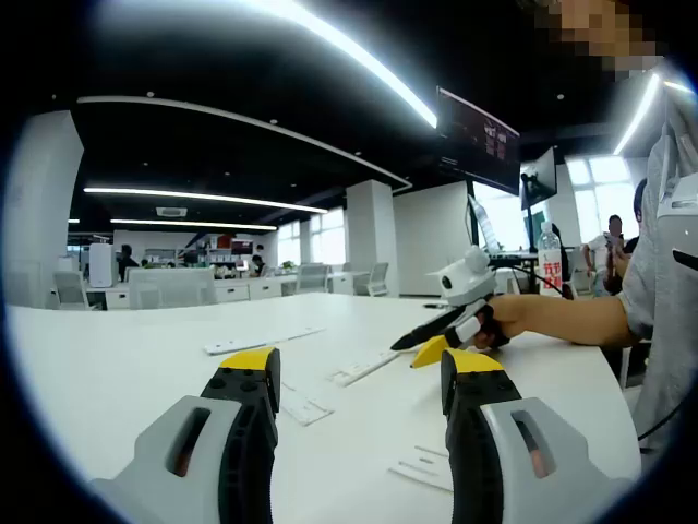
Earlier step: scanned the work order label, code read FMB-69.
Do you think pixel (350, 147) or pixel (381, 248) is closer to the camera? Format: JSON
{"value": "pixel (350, 147)"}

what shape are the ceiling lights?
They're long, thin strips.

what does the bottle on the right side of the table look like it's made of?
It looks like clear plastic.

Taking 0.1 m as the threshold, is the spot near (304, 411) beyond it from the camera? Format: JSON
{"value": true}

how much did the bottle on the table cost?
Can't tell from the photo.

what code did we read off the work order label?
The work order label read FMB-69.

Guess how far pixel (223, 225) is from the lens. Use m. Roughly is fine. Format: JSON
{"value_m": 5.7}

